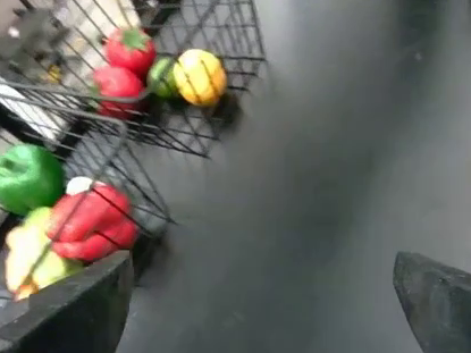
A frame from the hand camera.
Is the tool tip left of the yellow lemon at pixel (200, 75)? no
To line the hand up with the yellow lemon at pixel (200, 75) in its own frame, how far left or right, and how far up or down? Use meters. left: 0.048 m; up: 0.049 m
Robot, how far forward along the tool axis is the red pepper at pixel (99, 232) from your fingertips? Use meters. 0.213 m
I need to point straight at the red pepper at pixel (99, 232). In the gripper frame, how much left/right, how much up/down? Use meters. left: 0.134 m; down: 0.087 m
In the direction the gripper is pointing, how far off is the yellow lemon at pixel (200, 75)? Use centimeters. 33.9 cm
